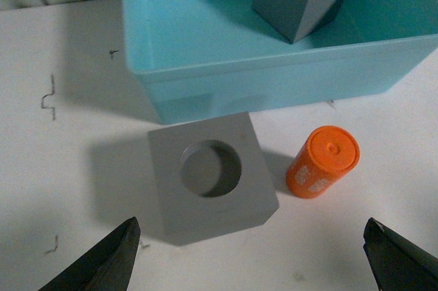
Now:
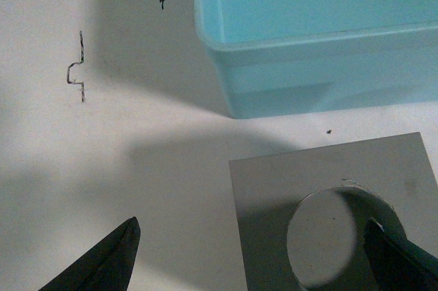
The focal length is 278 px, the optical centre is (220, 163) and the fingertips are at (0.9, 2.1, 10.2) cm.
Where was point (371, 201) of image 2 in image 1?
[225, 148]
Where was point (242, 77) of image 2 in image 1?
[157, 90]
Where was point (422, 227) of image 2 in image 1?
[248, 154]
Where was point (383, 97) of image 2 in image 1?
[252, 103]
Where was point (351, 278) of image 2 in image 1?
[218, 189]
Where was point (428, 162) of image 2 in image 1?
[251, 125]
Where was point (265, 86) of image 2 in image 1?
[172, 97]
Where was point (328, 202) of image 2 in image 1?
[206, 154]
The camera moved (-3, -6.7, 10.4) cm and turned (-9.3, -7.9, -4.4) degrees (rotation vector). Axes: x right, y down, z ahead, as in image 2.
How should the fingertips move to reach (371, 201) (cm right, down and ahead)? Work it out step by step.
Same point in image 1: (225, 148)
Lens distortion: small
Corrected for the turn = (225, 148) rotated by (9.3, 7.9, 4.4) degrees = (267, 103)
Parallax in x = 267 − 371 = -104 px
Pixels from centre = 267 − 220 = 47 px
Depth = (focal length × move right − pixels from centre × move ahead) ÷ parallax = (278 × (-3) − 47 × 10.4) ÷ (-104) = (-834 − 488.8) ÷ (-104) = -1322.8 ÷ (-104) = 12.7 cm
Right of the camera = (x − centre x) × depth ÷ focal length = (371 − 220) × 12.7 ÷ 278 = 6.9 cm
Down from the camera = (y − centre y) × depth ÷ focal length = (201 − 163) × 12.7 ÷ 278 = 1.7 cm
Offset = (right, down, depth) − fingertips = (6.9, 1.7, 12.7) − (0.9, 2.1, 10.2) = (6.0, -0.4, 2.5) cm
Would closing now pinch that exact spot? no
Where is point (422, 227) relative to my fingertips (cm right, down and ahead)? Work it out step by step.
Same point in image 1: (248, 154)
Lens distortion: small
Corrected for the turn = (248, 154) rotated by (9.3, 7.9, 4.4) degrees = (291, 111)
Parallax in x = 291 − 422 = -131 px
Pixels from centre = 291 − 220 = 71 px
Depth = (focal length × move right − pixels from centre × move ahead) ÷ parallax = (278 × (-3) − 71 × 10.4) ÷ (-131) = (-834 − 738.4) ÷ (-131) = -1572.4 ÷ (-131) = 12.0 cm
Right of the camera = (x − centre x) × depth ÷ focal length = (422 − 220) × 12.0 ÷ 278 = 8.7 cm
Down from the camera = (y − centre y) × depth ÷ focal length = (227 − 163) × 12.0 ÷ 278 = 2.8 cm
Offset = (right, down, depth) − fingertips = (8.7, 2.8, 12.0) − (0.9, 2.1, 10.2) = (7.8, 0.7, 1.8) cm
Would closing now pinch that exact spot? no
